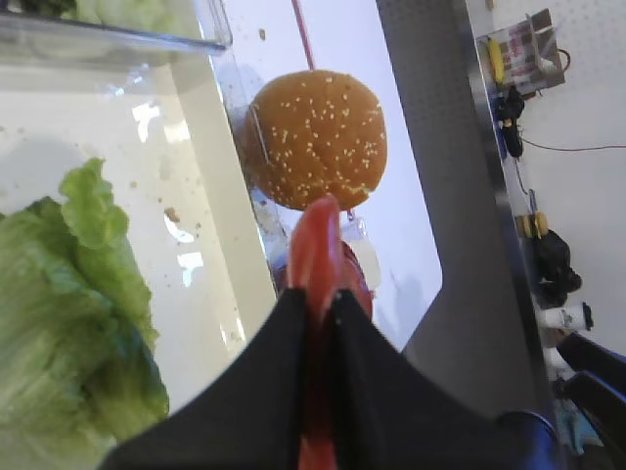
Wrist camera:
Which lies at a shorter distance from the camera: the surface at x=155, y=30 or the surface at x=435, y=408?
The surface at x=435, y=408.
Tell me how much more distant the surface at x=245, y=58 is than the surface at x=116, y=229. No need to be exact.
18 cm.
Along the viewing direction, how far away is the surface at x=380, y=45? No need to be exact.
64 cm.
